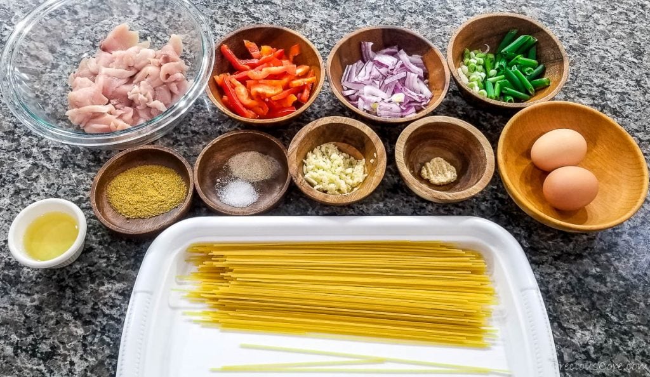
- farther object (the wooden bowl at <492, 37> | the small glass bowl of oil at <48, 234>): The wooden bowl
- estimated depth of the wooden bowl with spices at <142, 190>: 47.5 cm
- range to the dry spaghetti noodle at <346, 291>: 43.8 cm
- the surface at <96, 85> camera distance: 48.1 cm
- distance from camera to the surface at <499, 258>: 45.3 cm
